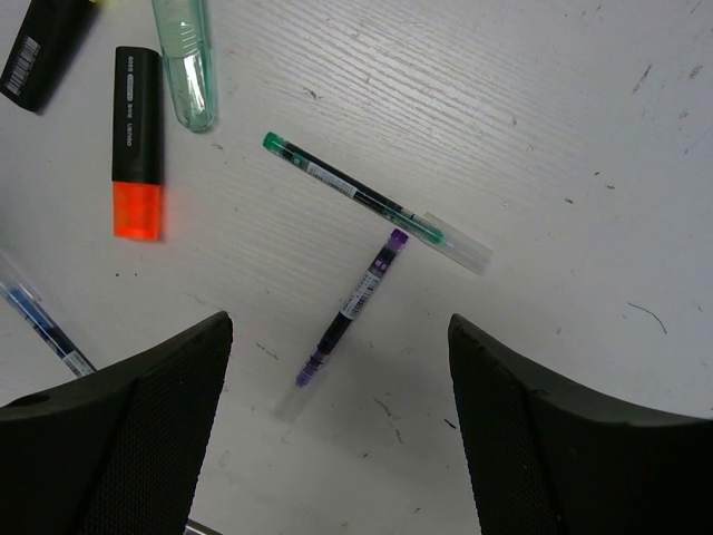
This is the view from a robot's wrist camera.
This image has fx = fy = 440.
**Question:** Estimate how far from the lens the spot at pixel x=508, y=240 is. Measure in cm.
**Answer:** 24.4cm.

**Question:** From this vantage point, how far off is the spot at pixel x=481, y=144? Measure in cm.
**Answer:** 23.5cm.

**Question:** i need the depth for the green pen at x=373, y=201
Measure in cm.
**Answer:** 24.1cm.

**Question:** What's the z-distance of the spot at pixel x=563, y=115 from the camera? Measure in cm.
**Answer:** 22.7cm.

**Question:** Need depth of the spot at pixel x=133, y=368 from the camera. Measure in cm.
**Answer:** 9.6cm.

**Question:** How far does the spot at pixel x=157, y=274 lie from the point of view of this shot? Measure in cm.
**Answer:** 27.1cm.

